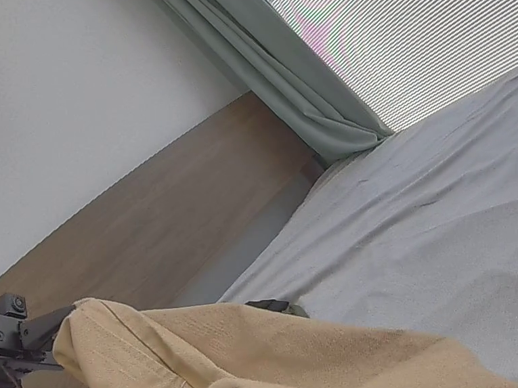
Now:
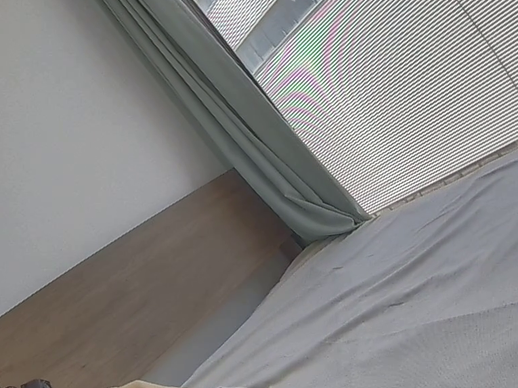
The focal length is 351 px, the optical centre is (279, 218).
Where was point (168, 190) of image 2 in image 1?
[184, 117]
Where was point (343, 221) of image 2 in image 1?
[367, 137]
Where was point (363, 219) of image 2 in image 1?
[387, 134]
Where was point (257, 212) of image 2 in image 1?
[277, 134]
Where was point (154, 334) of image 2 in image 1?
[180, 260]
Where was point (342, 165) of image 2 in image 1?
[362, 79]
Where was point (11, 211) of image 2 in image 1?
[25, 151]
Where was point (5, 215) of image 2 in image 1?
[20, 156]
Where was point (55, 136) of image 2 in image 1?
[63, 73]
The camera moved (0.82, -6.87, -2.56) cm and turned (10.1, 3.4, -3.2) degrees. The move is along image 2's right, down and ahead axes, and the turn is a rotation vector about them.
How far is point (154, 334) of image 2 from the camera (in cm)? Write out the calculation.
Same point in image 1: (180, 260)
Lens distortion: too large to triangulate
Depth by eye ~ 104.1 cm
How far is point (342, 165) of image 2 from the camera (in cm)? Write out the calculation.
Same point in image 1: (362, 79)
Lens distortion: too large to triangulate
Depth by eye ~ 137.1 cm
